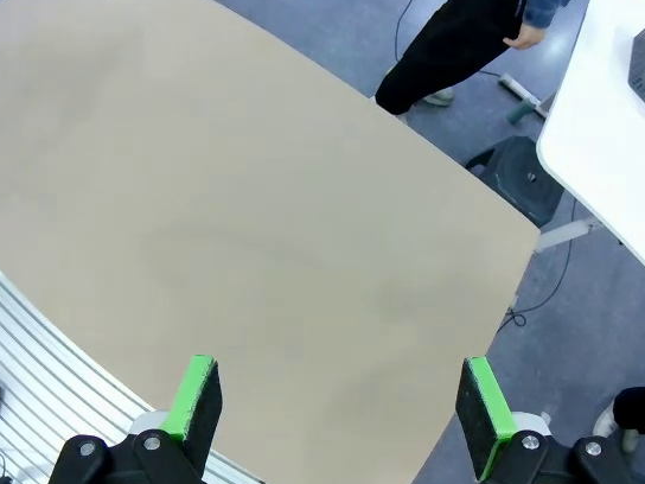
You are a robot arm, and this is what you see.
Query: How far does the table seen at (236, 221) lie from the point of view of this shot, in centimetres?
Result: About 62.3 cm.
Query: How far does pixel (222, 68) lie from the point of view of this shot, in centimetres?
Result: About 67.6 cm.
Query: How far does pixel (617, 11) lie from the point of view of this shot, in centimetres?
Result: About 99.2 cm.
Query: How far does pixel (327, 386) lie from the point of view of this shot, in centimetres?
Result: About 59.3 cm.
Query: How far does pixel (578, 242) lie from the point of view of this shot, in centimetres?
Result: About 182.6 cm.
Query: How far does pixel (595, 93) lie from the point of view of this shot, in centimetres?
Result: About 86.2 cm.
